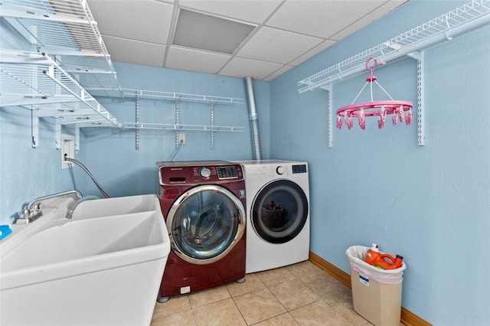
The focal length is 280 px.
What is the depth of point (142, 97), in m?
2.632
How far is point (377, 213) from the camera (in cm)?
191.3
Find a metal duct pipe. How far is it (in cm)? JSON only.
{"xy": [253, 121], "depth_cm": 297.9}
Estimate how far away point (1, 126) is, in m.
1.246
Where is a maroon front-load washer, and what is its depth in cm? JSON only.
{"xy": [203, 225], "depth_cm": 209.3}
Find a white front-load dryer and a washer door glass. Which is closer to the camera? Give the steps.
White front-load dryer: at (276, 213), depth ≈ 238.7 cm
Washer door glass: at (205, 223), depth ≈ 209.8 cm
Comparison: 209.8 < 238.7
Closer: washer door glass
